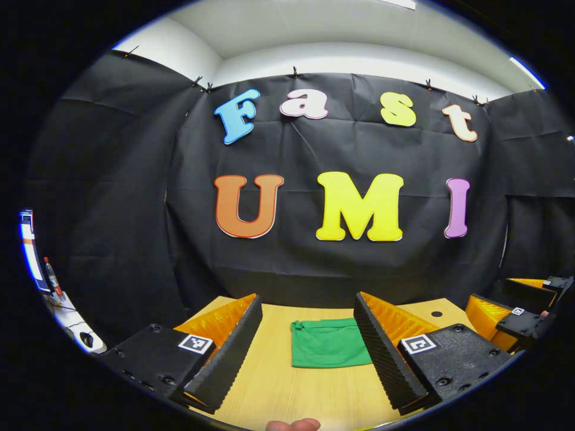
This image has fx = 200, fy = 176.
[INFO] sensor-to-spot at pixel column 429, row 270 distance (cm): 59.1
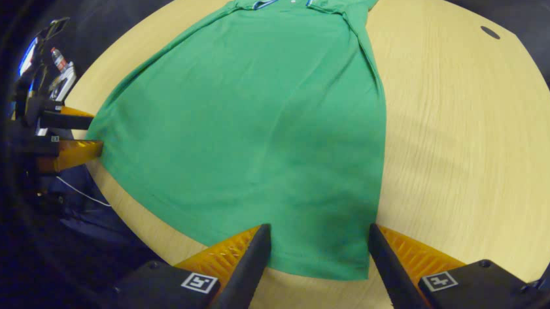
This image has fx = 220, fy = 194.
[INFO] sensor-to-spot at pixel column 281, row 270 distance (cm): 14.6
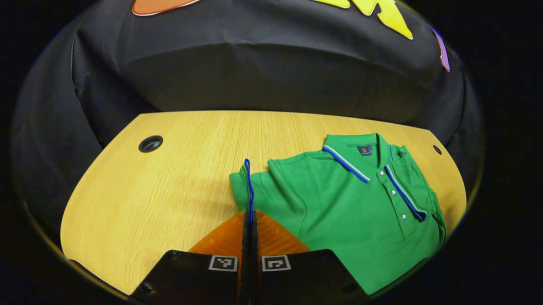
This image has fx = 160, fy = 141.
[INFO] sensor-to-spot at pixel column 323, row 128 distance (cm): 32.8
